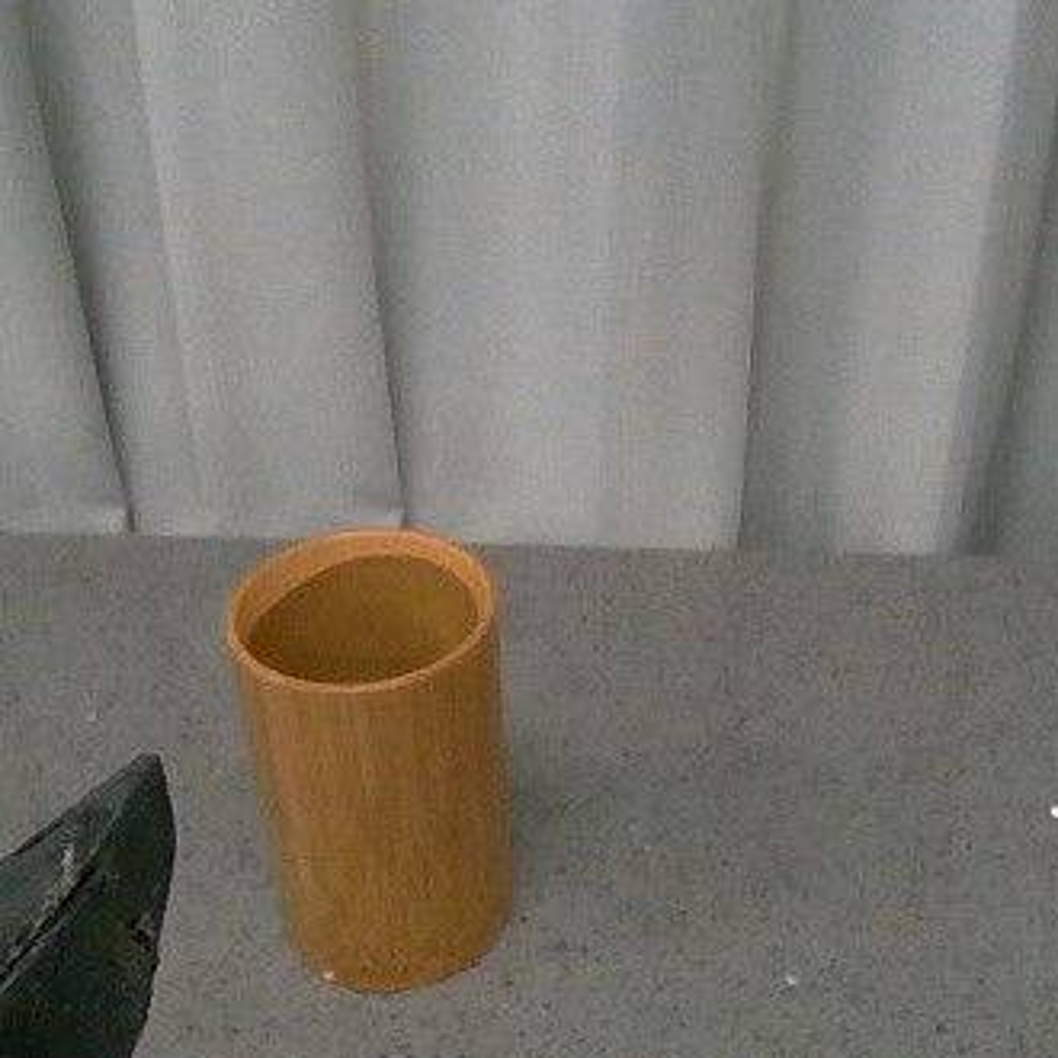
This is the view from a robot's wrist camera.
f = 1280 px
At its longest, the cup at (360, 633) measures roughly one hundred forty-eight millimetres.
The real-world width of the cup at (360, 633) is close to seventy-six millimetres.
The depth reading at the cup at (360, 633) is four hundred twenty-nine millimetres.
